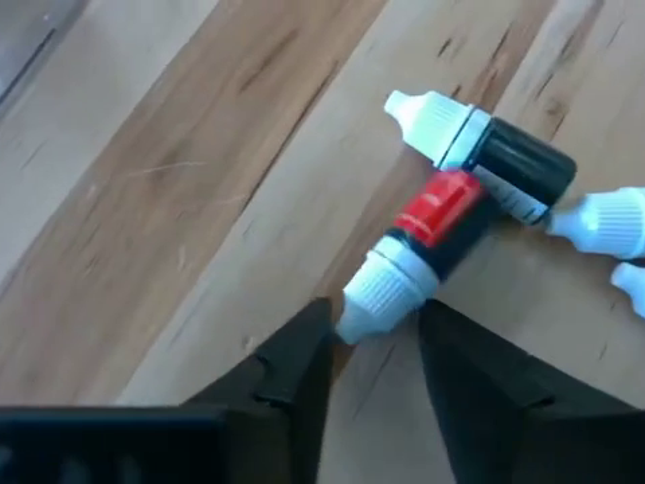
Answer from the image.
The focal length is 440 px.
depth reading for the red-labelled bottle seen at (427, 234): 4.0 in
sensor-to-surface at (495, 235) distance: 4.8 in
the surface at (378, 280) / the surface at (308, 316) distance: 0.8 in
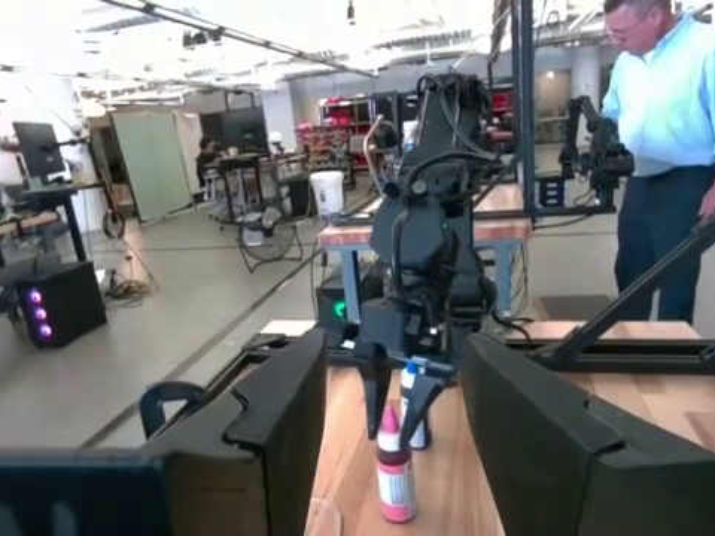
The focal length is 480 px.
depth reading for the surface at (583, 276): 134.5 in
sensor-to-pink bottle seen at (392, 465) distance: 18.1 in
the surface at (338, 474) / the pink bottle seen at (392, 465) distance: 4.8 in
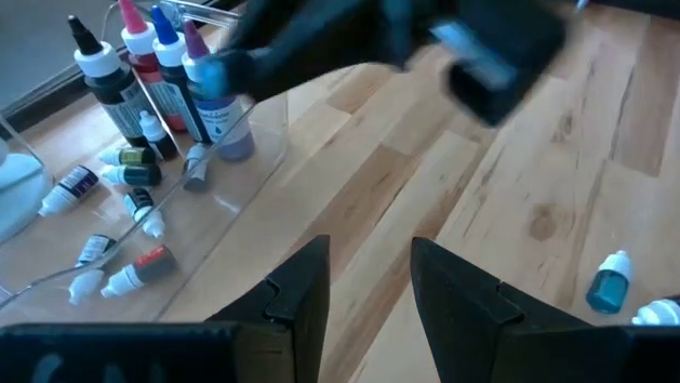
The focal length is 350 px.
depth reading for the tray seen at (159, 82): 11.7 in
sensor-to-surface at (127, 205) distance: 11.7 in
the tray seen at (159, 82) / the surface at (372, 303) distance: 9.8 in
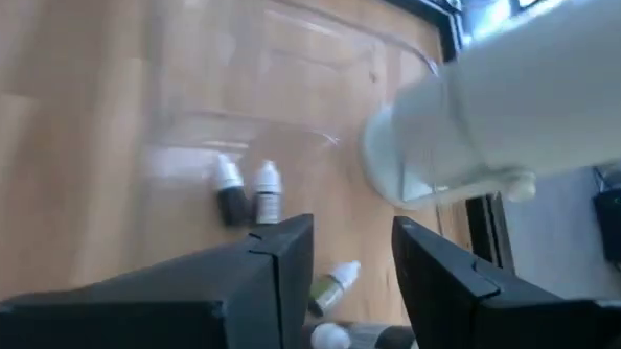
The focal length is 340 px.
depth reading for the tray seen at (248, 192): 9.4 in
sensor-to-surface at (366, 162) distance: 11.5 in
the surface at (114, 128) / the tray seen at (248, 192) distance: 3.6 in
